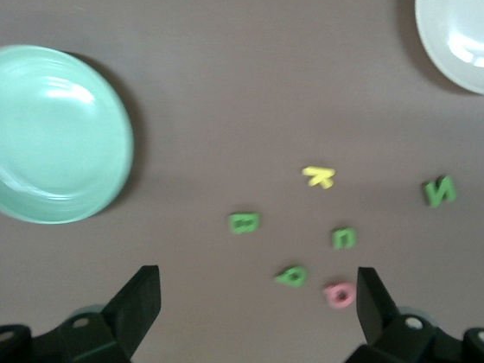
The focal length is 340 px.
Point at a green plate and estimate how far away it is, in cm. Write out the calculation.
Position in the image: (66, 131)
Edge pixels: (66, 54), (66, 222)
Apparent size = 222 − 54 = 168 px
Real size ≈ 18.9 cm
Depth = focal length × real size ÷ apparent size = 340 × 18.9 ÷ 168 = 38.2 cm
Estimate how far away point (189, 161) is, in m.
0.40
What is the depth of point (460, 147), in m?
0.40
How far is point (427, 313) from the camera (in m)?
0.44
